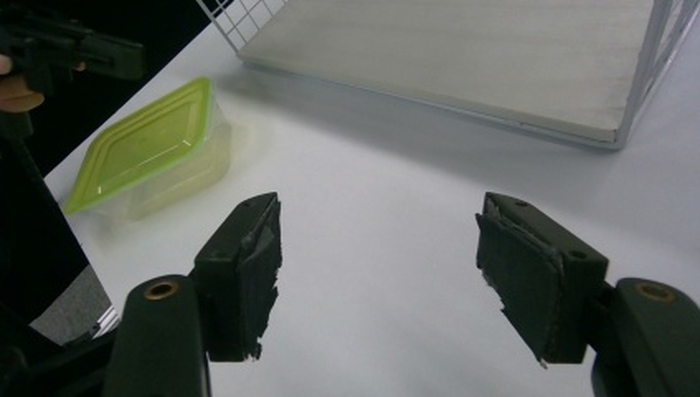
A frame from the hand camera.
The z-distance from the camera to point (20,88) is 29 centimeters.
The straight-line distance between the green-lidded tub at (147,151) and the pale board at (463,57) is 28 centimeters.
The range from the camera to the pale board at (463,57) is 26 centimeters.
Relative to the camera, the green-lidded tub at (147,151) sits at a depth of 32 centimeters.
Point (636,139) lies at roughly 20 centimeters from the camera.
